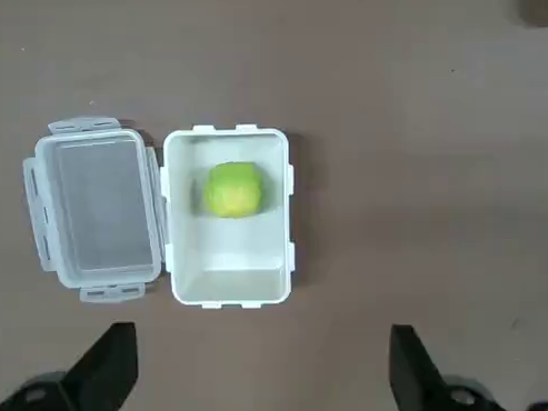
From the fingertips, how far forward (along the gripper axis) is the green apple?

0.375 metres

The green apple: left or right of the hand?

left

